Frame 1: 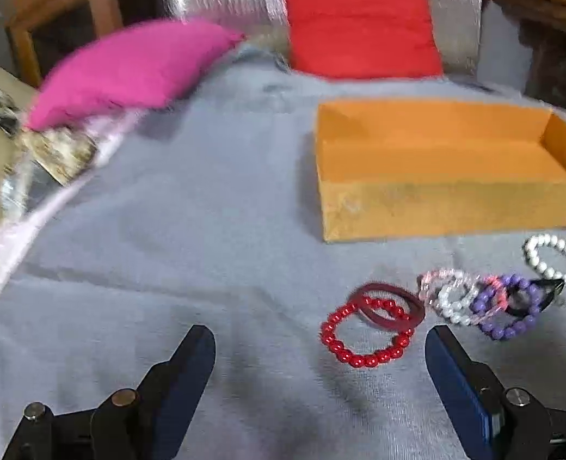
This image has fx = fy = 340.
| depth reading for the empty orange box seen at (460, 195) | 25 cm |
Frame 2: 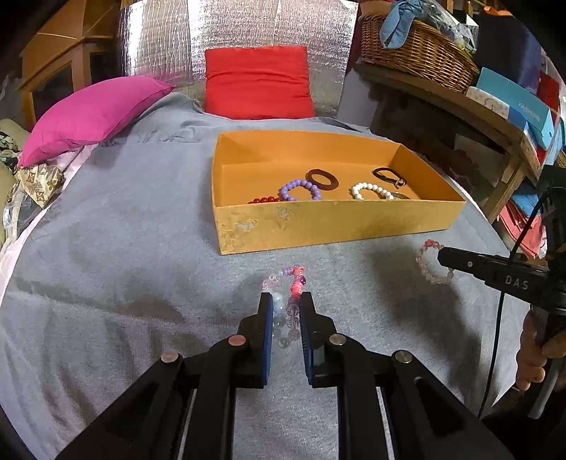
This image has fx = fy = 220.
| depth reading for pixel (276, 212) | 19 cm |
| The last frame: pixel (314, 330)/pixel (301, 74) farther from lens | pixel (301, 74) |
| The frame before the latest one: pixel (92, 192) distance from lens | 46 cm |
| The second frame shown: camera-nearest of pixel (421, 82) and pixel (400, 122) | pixel (421, 82) |
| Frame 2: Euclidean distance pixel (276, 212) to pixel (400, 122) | 105 cm |
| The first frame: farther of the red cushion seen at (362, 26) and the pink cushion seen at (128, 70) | the red cushion |
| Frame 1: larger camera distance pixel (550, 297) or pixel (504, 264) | pixel (504, 264) |
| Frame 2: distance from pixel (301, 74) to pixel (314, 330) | 90 cm |
